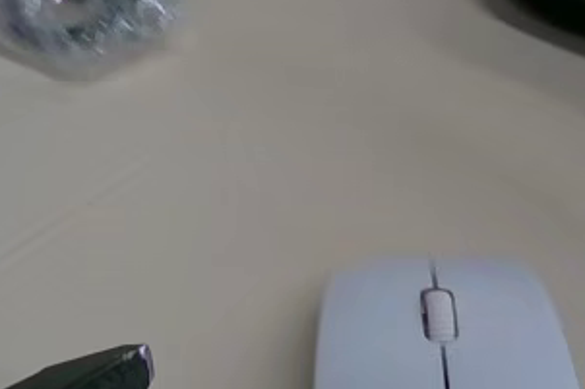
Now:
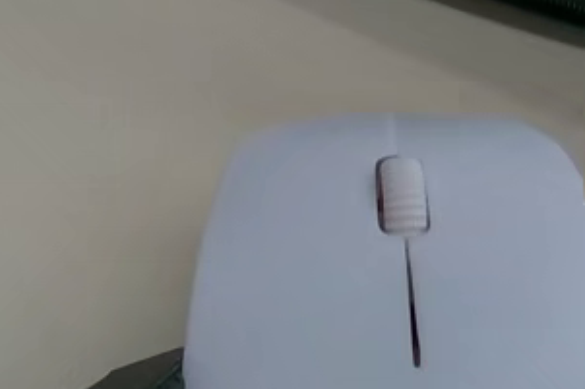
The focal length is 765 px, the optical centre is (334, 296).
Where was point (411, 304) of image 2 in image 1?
moved
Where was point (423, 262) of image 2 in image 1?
moved
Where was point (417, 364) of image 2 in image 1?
moved
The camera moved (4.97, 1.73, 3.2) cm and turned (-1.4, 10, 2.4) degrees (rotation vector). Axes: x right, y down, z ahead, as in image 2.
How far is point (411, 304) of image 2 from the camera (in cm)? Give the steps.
In image 1: it moved, so can't triangulate
Depth ≈ 9.3 cm
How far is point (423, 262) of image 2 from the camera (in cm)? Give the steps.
In image 1: it moved, so can't triangulate
Depth ≈ 9.7 cm
